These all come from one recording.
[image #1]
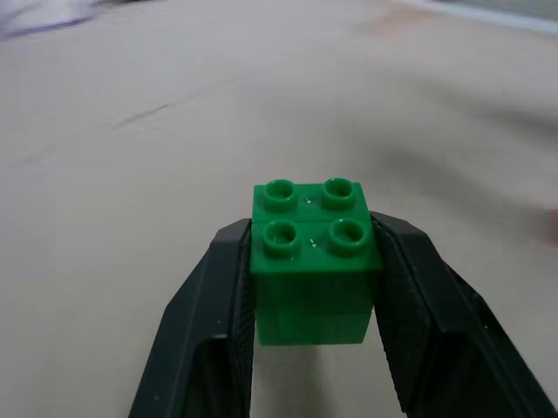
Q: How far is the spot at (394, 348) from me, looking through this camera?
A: Approx. 2.8 inches
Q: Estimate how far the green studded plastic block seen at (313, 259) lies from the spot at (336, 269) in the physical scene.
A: Approx. 0.2 inches
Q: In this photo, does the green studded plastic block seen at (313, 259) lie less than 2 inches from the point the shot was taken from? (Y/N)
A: N
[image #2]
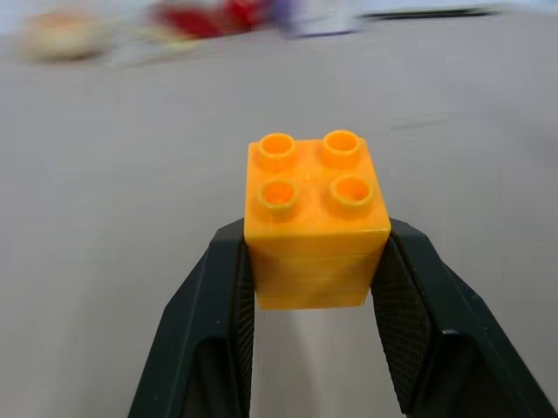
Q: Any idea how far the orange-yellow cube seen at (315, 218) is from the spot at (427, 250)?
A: Approx. 1.0 inches
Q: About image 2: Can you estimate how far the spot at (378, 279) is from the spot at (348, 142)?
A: Approx. 1.4 inches
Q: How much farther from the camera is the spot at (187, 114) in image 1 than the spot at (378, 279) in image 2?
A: 7.9 inches
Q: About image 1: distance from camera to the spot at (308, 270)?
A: Approx. 3.0 inches
